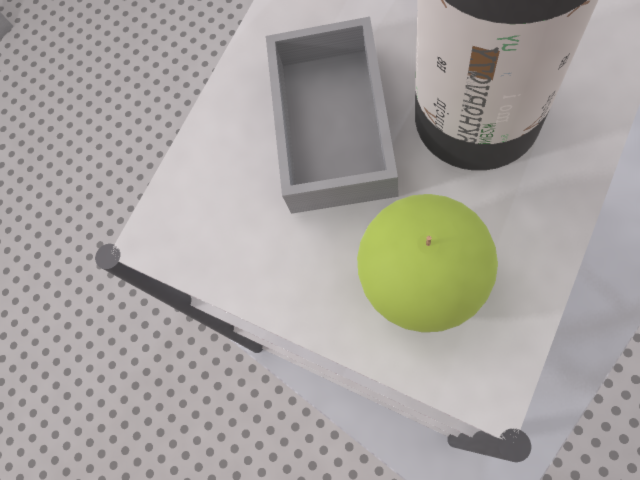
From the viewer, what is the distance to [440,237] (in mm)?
322

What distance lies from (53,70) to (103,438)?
126.8cm

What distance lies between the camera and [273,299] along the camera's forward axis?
15.80 inches

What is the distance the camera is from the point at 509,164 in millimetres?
408

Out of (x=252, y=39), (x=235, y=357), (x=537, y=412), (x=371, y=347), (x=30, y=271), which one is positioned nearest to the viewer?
(x=371, y=347)

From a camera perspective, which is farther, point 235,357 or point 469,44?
point 235,357

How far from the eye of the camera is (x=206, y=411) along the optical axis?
166.0 centimetres

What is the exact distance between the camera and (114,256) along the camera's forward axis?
1.401 ft

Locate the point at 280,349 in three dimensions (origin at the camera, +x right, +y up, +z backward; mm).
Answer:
(-46, -127, -694)

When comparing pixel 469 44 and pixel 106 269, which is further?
pixel 106 269

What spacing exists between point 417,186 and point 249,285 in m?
0.134

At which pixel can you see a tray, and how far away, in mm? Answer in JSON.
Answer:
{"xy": [330, 117], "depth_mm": 435}

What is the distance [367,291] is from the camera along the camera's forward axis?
0.346 metres

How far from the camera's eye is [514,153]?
1.294 ft

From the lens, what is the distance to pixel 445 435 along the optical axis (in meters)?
0.782

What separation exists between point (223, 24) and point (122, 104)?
44.1cm

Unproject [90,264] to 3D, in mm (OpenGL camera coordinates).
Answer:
(-708, -76, -1847)

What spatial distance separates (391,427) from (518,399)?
1.533ft
